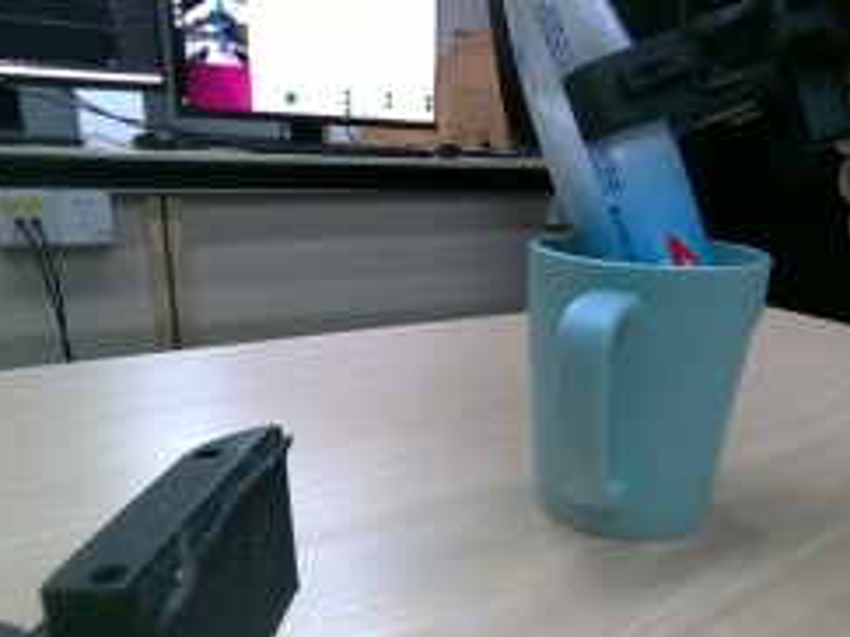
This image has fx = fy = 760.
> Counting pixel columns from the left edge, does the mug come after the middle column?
yes
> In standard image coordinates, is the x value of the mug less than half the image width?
no
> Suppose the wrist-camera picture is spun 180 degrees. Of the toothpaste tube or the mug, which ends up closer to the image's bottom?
the toothpaste tube
